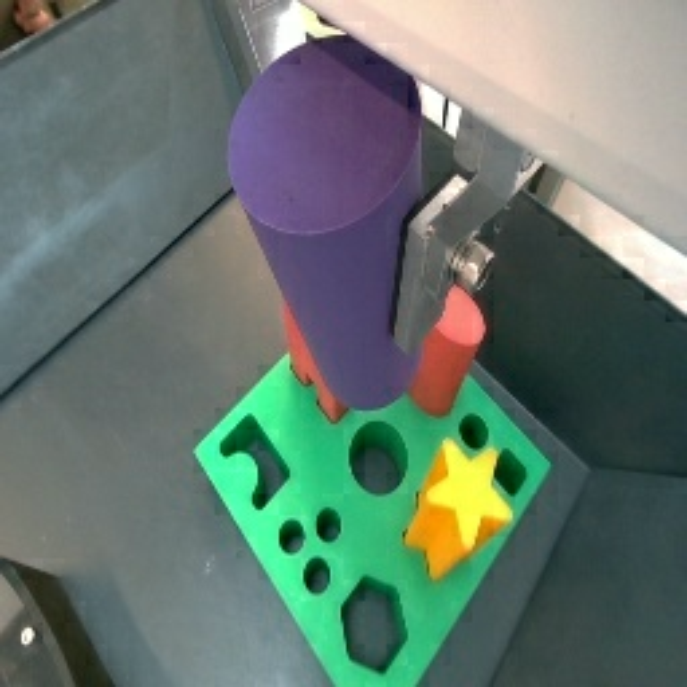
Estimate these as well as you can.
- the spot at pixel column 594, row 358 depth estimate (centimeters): 37
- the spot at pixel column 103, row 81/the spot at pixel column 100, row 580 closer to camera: spot at pixel column 100, row 580
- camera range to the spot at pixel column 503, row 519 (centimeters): 26
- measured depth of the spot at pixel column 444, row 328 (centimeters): 31
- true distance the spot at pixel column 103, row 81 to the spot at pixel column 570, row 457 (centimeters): 60
